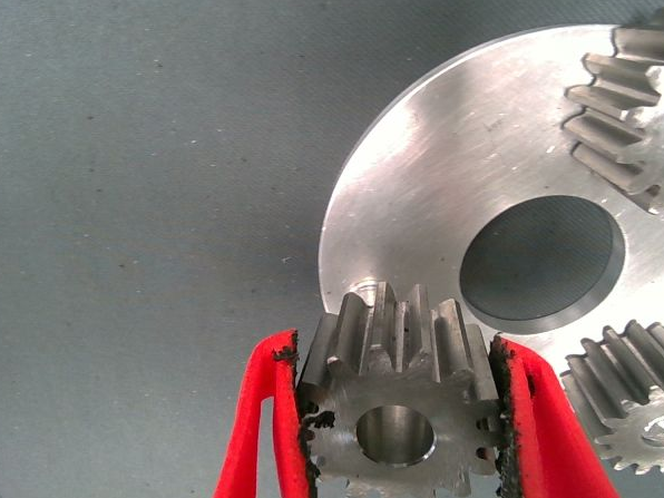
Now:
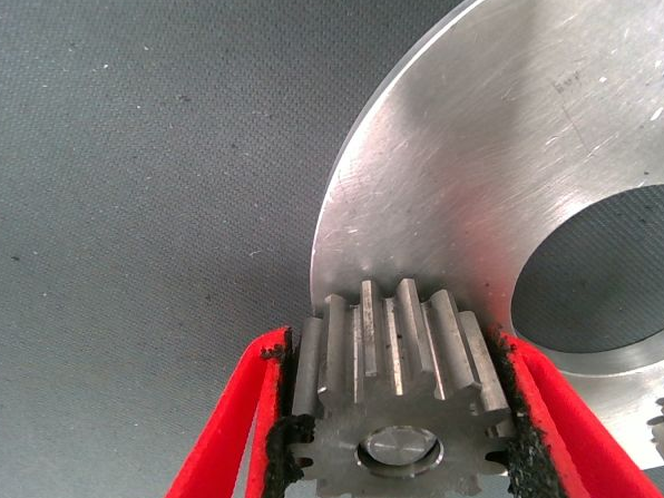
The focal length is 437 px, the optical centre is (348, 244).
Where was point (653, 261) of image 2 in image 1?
[560, 250]
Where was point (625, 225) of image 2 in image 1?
[538, 222]
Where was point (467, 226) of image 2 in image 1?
[425, 213]
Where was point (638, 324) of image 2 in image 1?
[553, 300]
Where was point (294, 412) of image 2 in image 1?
on the gripper
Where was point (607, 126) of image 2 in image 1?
[519, 150]
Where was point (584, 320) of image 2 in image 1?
[513, 293]
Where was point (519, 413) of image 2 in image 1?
on the gripper
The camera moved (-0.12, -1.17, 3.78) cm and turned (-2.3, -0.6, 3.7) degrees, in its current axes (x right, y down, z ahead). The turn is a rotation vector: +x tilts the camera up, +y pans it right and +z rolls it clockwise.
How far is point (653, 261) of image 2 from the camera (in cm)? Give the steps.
In image 1: (560, 250)
Lens distortion: small
With the camera's turn undone = (560, 250) rotated by (2.3, 0.6, -3.7) degrees = (565, 219)
Shift in x = 565 - 653 = -88 px
Pixels from centre = 565 - 348 = 217 px
Depth = (focal length * move right - pixels from centre * move ahead) / shift = (437 * (-0.12) - 217 * 3.78) / (-88) = (-52.44 - 820.26) / (-88) = -872.7 / (-88) = 9.9 cm
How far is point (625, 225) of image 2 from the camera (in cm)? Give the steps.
In image 1: (538, 222)
Lens distortion: small
With the camera's turn undone = (538, 222) rotated by (2.3, 0.6, -3.7) degrees = (542, 192)
Shift in x = 542 - 625 = -83 px
Pixels from centre = 542 - 348 = 194 px
Depth = (focal length * move right - pixels from centre * move ahead) / shift = (437 * (-0.12) - 194 * 3.78) / (-83) = (-52.44 - 733.32) / (-83) = -785.76 / (-83) = 9.5 cm
